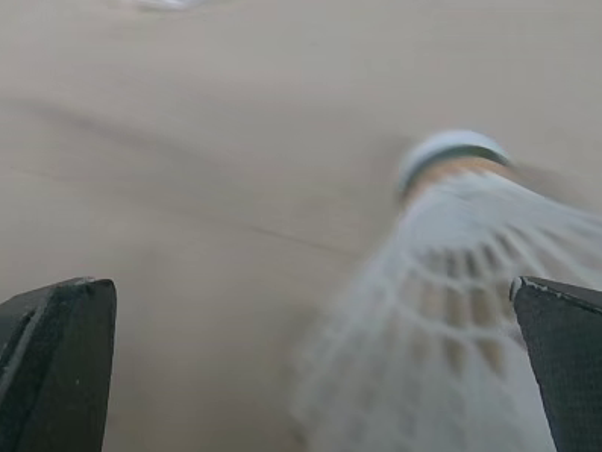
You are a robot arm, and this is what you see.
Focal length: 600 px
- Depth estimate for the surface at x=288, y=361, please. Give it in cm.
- approx. 13.7 cm
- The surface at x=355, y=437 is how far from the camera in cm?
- approx. 12.4 cm
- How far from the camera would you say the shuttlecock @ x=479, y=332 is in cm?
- approx. 13.4 cm
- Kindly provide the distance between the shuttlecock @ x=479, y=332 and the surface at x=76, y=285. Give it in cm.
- approx. 9.0 cm
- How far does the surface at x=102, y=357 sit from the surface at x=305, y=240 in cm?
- approx. 8.0 cm
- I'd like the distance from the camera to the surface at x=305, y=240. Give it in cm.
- approx. 16.0 cm
